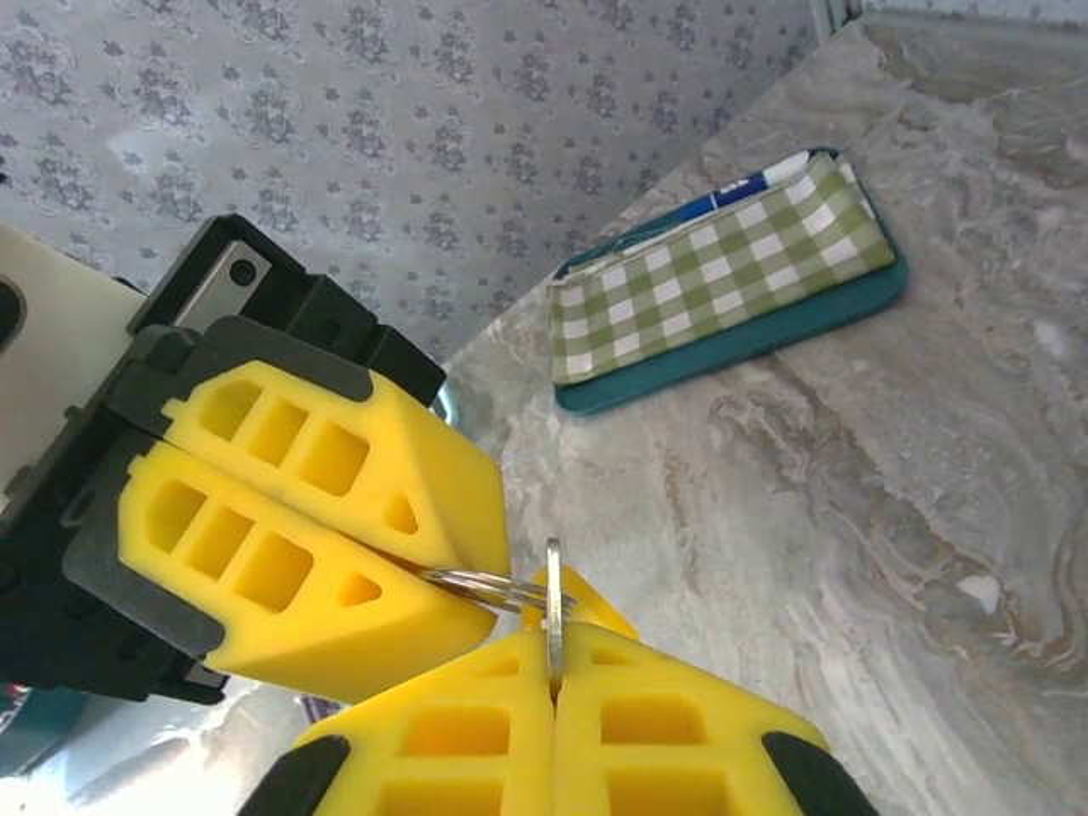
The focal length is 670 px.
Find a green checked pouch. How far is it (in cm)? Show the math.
Location: (799, 238)
Endpoints: (552, 329), (867, 203)
Apparent size = √((867 − 552)² + (329 − 203)²) = 339 px
True size ≈ 30.2 cm
Distance = focal length × true size ÷ apparent size = 670 × 30.2 ÷ 339 = 59.7 cm
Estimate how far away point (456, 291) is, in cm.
78.7
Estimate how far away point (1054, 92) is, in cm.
54.0
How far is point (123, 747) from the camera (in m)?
0.659
